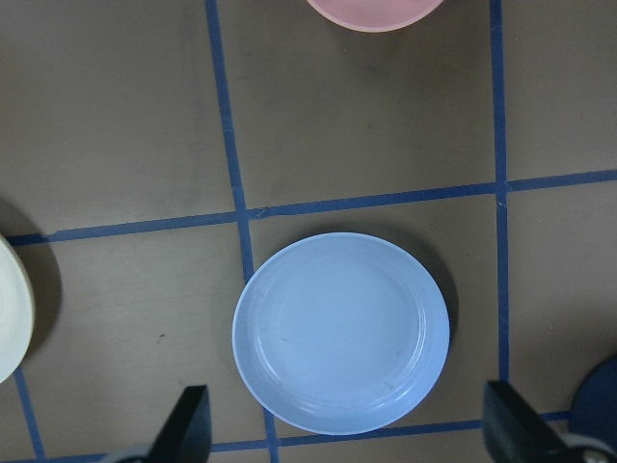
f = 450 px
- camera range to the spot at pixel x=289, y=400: 17 inches
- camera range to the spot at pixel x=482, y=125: 15 inches
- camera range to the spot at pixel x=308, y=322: 17 inches
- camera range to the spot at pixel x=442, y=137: 15 inches
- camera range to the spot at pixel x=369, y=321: 17 inches
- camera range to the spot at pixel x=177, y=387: 18 inches
